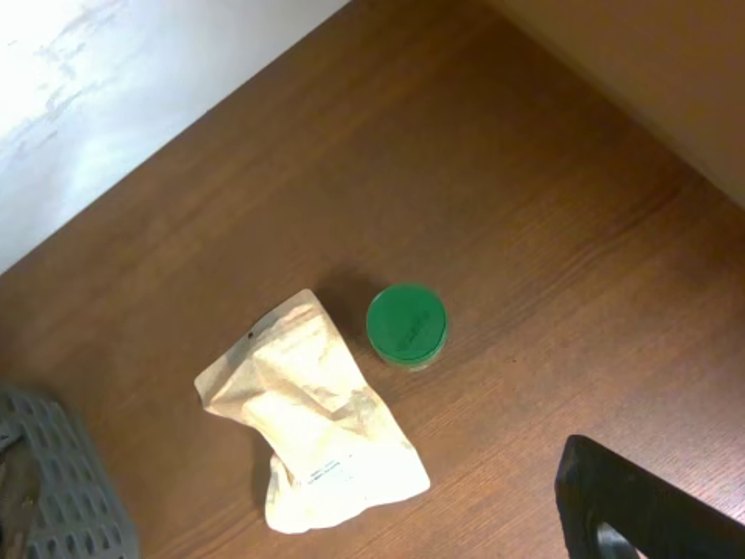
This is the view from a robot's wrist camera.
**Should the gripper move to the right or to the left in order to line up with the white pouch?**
left

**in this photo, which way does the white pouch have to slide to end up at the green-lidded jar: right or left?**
right

